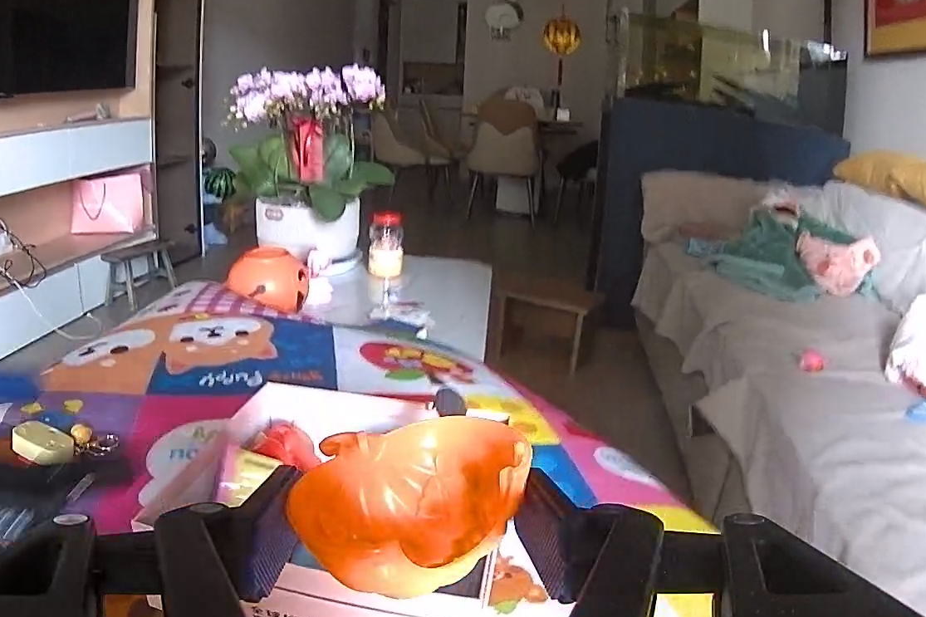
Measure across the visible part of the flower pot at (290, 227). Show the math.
Physical span ≈ 24.4 cm
Opposite edges: (256, 231), (359, 230)
Span in pixels = √((359 − 256)² + (231 − 230)²) = 103 px
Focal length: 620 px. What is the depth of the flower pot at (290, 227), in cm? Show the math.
Distance = focal length × physical span ÷ span in pixels = 620 × 24.4 ÷ 103 = 146.9 cm
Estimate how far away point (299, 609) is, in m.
0.296
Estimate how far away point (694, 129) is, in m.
1.960
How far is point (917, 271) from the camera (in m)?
1.157
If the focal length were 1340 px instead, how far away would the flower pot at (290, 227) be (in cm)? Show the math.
Distance = focal length × physical span ÷ span in pixels = 1340 × 24.4 ÷ 103 = 317.4 cm
